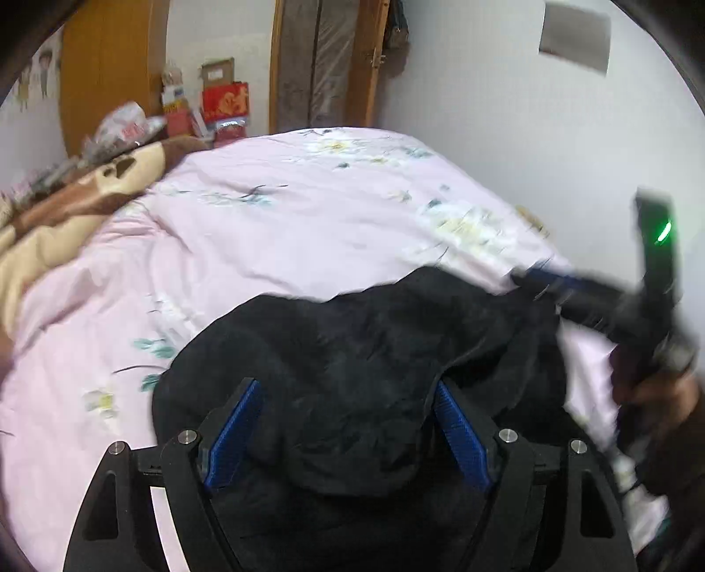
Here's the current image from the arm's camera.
1. Which of pixel [564, 244] or pixel [167, 240] is the shorter distance from the camera?
a) pixel [564, 244]
b) pixel [167, 240]
b
2. How far off is pixel [306, 403] from whoever took this picture?
a) 0.15 m
b) 0.21 m
b
3. For this image, determine the depth of pixel [349, 139].
a) 0.84 m
b) 0.39 m
a
4. What distance separates pixel [347, 376] from the camera?
a) 0.07 m
b) 0.11 m
c) 0.16 m
d) 0.23 m
d
5. Please tell me the depth of pixel [311, 109] as seen from the camera.
a) 1.29 m
b) 0.75 m
c) 3.87 m
d) 2.24 m
d
